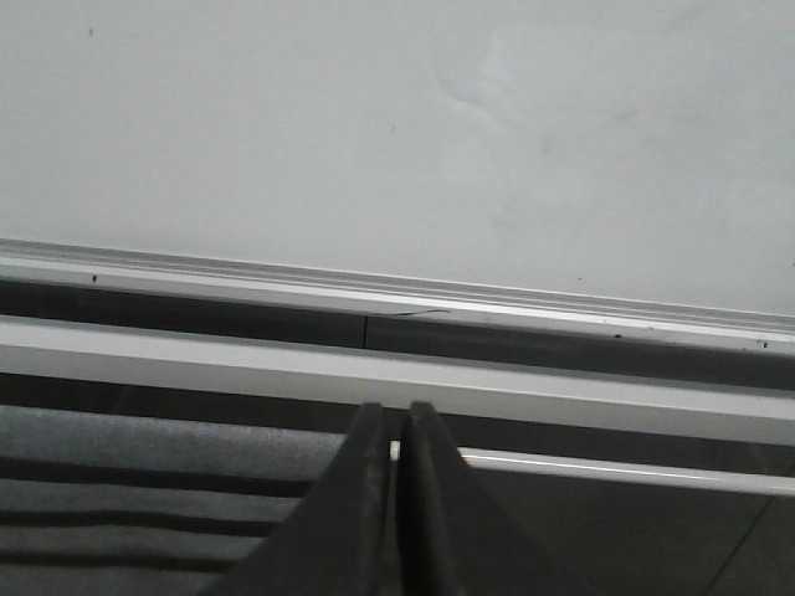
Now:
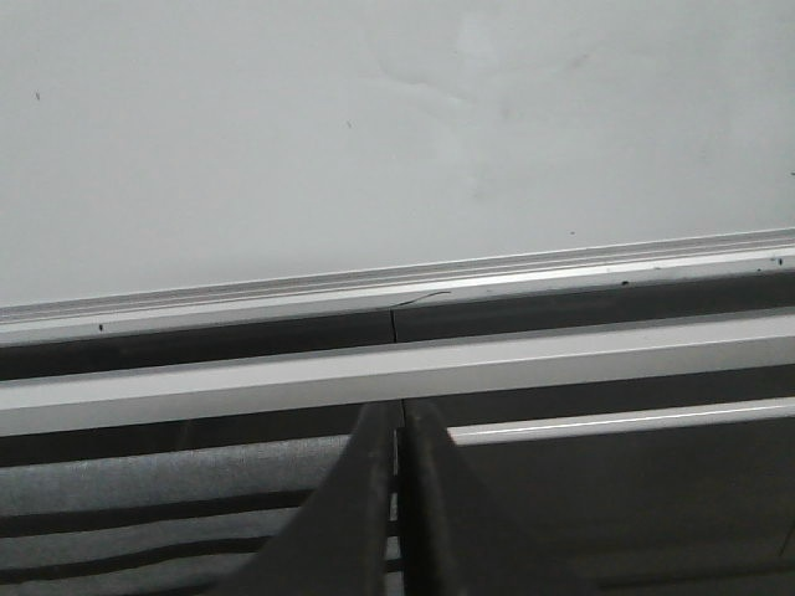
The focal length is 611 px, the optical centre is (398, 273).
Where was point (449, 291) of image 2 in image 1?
[449, 310]
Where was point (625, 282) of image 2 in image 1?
[618, 335]
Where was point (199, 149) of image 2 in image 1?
[237, 122]
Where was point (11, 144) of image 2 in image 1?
[47, 76]
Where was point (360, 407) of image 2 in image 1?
[334, 408]
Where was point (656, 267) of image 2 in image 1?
[650, 327]
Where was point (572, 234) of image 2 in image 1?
[578, 279]
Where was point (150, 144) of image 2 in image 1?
[190, 106]
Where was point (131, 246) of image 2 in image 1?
[143, 203]
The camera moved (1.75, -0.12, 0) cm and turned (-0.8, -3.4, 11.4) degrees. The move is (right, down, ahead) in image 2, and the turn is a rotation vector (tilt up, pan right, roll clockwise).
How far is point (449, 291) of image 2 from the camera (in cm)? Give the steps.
Match in image 1: (449, 310)
Lens distortion: small
With the camera's turn undone = (449, 310) rotated by (0.8, 3.4, -11.4) degrees = (491, 287)
Parallax in x = 491 − 449 = 42 px
Pixels from centre = 491 − 398 = 93 px
Depth = (focal length × move right − pixels from centre × move ahead) / parallax = (611 × 1.75 − 93 × 0) / 42 = (1069.25 − 0) / 42 = 1069.25 / 42 = 25.5 cm
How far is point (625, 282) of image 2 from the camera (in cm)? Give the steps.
Match in image 1: (618, 335)
Lens distortion: small
With the camera's turn undone = (618, 335) rotated by (0.8, 3.4, -11.4) degrees = (667, 278)
Parallax in x = 667 − 625 = 42 px
Pixels from centre = 667 − 398 = 269 px
Depth = (focal length × move right − pixels from centre × move ahead) / parallax = (611 × 1.75 − 269 × 0) / 42 = (1069.25 − 0) / 42 = 1069.25 / 42 = 25.5 cm
